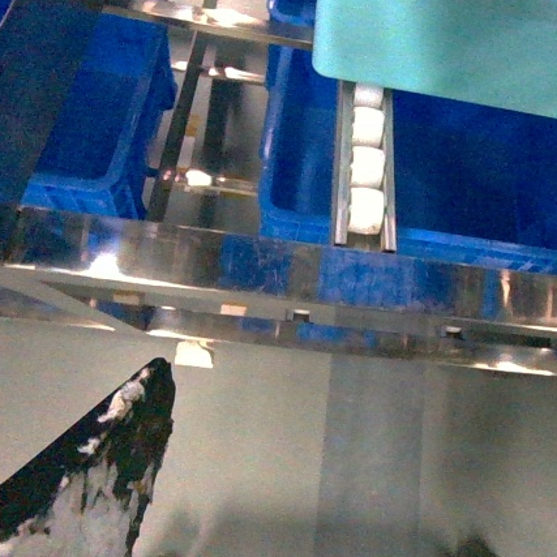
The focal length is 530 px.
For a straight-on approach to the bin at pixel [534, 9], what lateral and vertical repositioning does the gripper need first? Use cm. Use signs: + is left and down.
(-10.5, -3.7)
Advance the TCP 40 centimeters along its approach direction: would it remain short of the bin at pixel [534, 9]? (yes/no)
no
